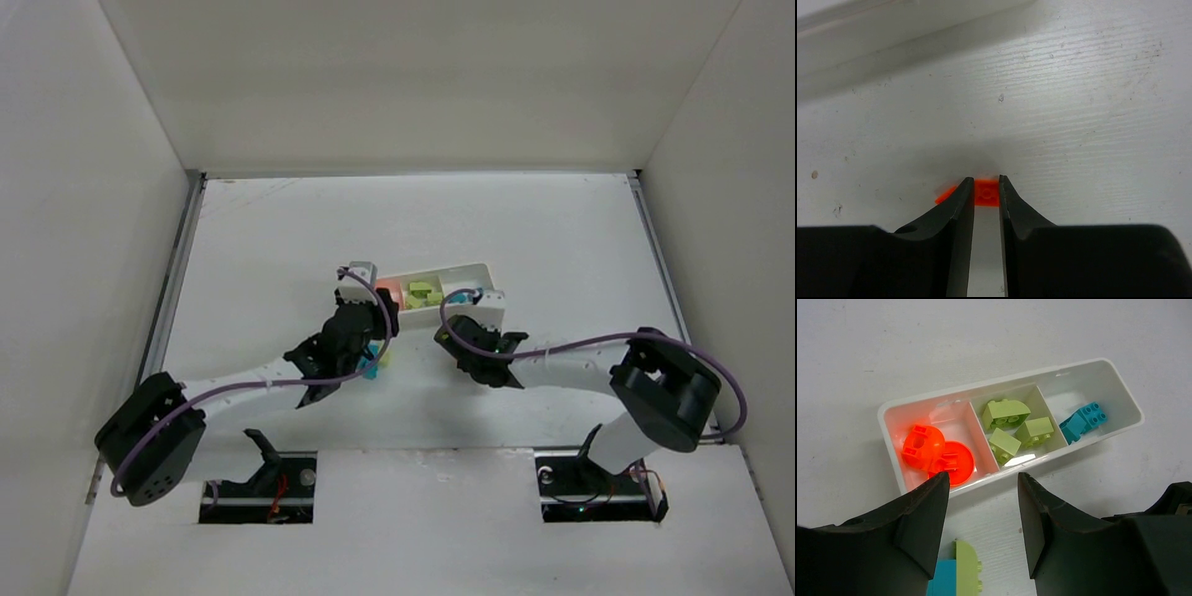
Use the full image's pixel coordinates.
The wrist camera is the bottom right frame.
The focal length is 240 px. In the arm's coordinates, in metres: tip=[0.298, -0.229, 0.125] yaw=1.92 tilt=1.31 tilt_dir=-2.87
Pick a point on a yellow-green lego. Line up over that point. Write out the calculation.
Yellow-green lego: at (967, 568)
Spot straight below the gripper: (962, 509)
Gap right in the picture ~ 0.003 m
Gap up in the picture ~ -0.055 m
Picture right, in the arm's axes = (cos(yaw), sin(yaw)) = (cos(1.92), sin(1.92)) = (-0.342, 0.940)
Picture up, in the arm's axes = (-sin(yaw), cos(yaw)) = (-0.940, -0.342)
Move = gap right * picture right + gap up * picture up = 0.003 * (-0.342, 0.940) + (-0.055) * (-0.940, -0.342) = (0.051, 0.022) m
New position = tip + move = (0.298, -0.229) + (0.051, 0.022) = (0.349, -0.207) m
Distance to move = sqrt(0.051**2 + 0.022**2) = 0.056 m
Lined up before the move (within 0.02 m)? 0.056 >= 0.02, so no
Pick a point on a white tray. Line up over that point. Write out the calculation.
White tray: at (888, 430)
Spot straight below the gripper: (962, 509)
Gap right in the picture ~ -0.073 m
Gap up in the picture ~ 0.053 m
Picture right, in the arm's axes = (cos(yaw), sin(yaw)) = (cos(1.92), sin(1.92)) = (-0.342, 0.940)
Picture up, in the arm's axes = (-sin(yaw), cos(yaw)) = (-0.940, -0.342)
Move = gap right * picture right + gap up * picture up = -0.073 * (-0.342, 0.940) + 0.053 * (-0.940, -0.342) = (-0.025, -0.087) m
New position = tip + move = (0.298, -0.229) + (-0.025, -0.087) = (0.273, -0.316) m
Distance to move = sqrt((-0.025)**2 + (-0.087)**2) = 0.091 m
Lined up before the move (within 0.02 m)? 0.091 >= 0.02, so no
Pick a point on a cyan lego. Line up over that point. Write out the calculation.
Cyan lego: at (940, 580)
Spot straight below the gripper: (962, 509)
Gap right in the picture ~ -0.019 m
Gap up in the picture ~ -0.064 m
Picture right, in the arm's axes = (cos(yaw), sin(yaw)) = (cos(1.92), sin(1.92)) = (-0.342, 0.940)
Picture up, in the arm's axes = (-sin(yaw), cos(yaw)) = (-0.940, -0.342)
Move = gap right * picture right + gap up * picture up = -0.019 * (-0.342, 0.940) + (-0.064) * (-0.940, -0.342) = (0.067, 0.004) m
New position = tip + move = (0.298, -0.229) + (0.067, 0.004) = (0.365, -0.225) m
Distance to move = sqrt(0.067**2 + 0.004**2) = 0.067 m
Lined up before the move (within 0.02 m)? 0.067 >= 0.02, so no
